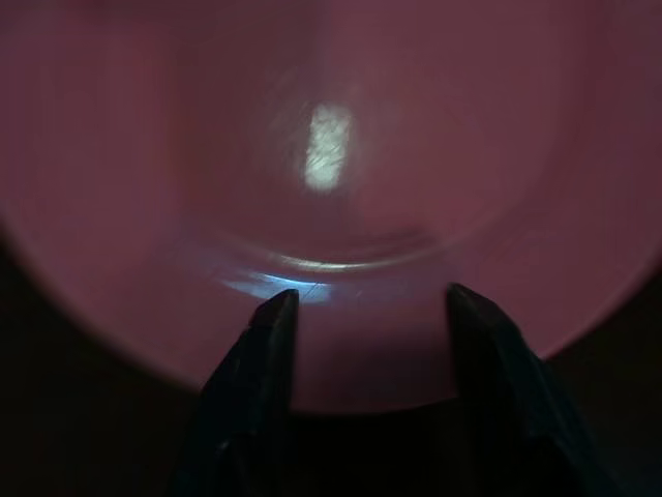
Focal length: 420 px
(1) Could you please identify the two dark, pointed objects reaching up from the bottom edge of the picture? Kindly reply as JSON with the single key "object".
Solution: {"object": "gripper fingers"}
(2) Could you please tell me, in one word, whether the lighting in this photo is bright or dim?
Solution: Dim
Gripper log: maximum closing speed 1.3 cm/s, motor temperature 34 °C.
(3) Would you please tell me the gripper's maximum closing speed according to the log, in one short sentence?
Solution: The gripper's maximum closing speed is 1.3 cm/s.
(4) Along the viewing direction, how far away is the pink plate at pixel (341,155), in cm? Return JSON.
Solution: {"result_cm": 12.8}
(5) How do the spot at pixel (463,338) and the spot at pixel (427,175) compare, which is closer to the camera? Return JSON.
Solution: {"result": "spot at pixel (463,338)"}
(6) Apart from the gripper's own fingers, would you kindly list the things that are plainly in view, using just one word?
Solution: Plate
